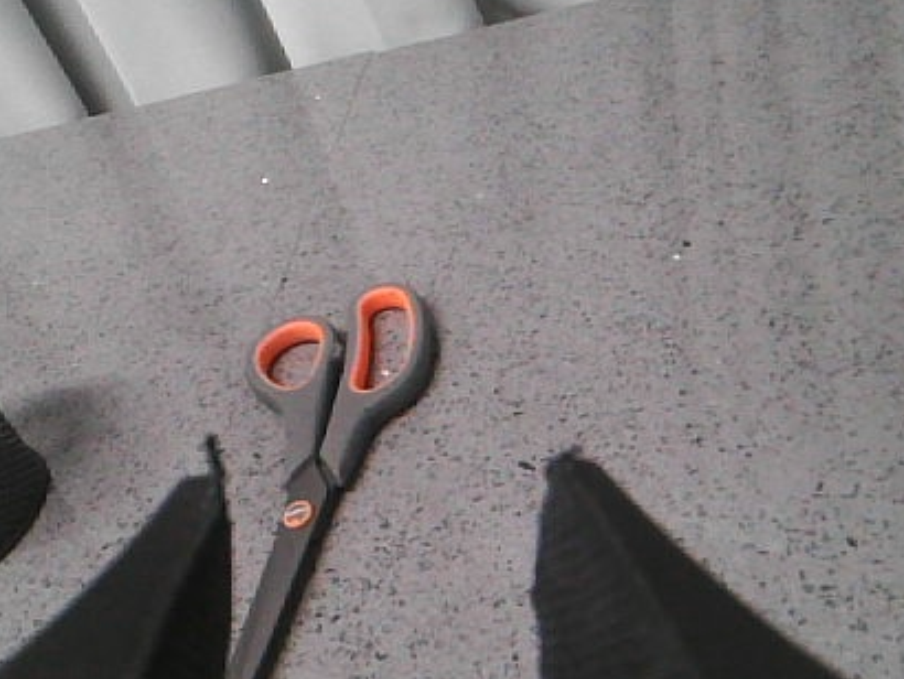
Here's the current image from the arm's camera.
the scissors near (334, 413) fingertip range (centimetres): 27.9
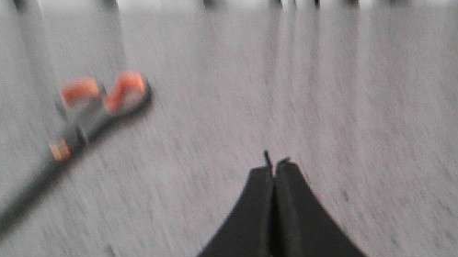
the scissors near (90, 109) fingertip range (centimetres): 28.7
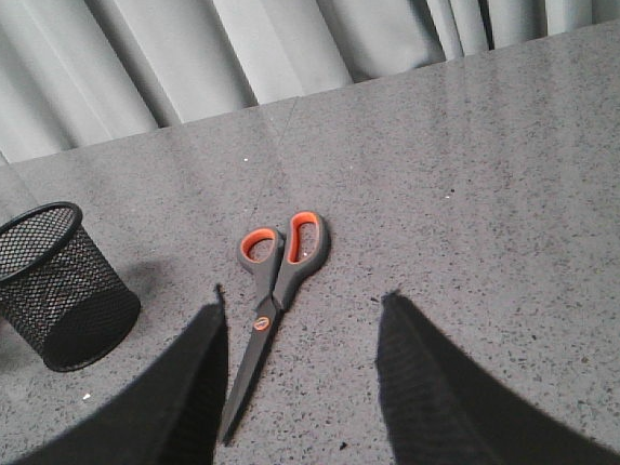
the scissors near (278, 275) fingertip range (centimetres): 28.7
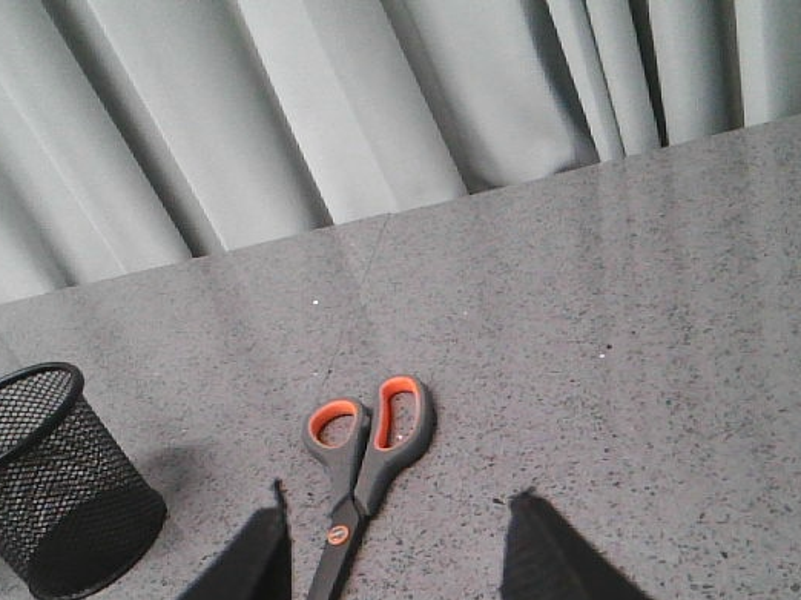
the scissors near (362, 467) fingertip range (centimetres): 27.8
